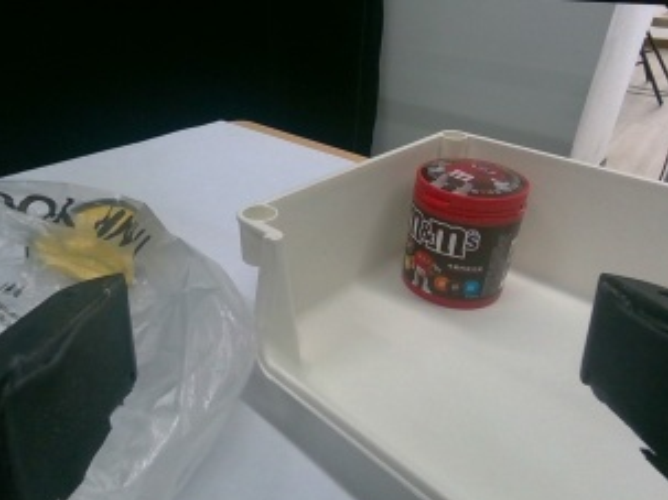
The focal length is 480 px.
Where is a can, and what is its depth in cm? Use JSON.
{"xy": [466, 234], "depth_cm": 26.4}
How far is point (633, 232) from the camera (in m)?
0.273
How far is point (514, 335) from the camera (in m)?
0.271
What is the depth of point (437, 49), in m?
1.668
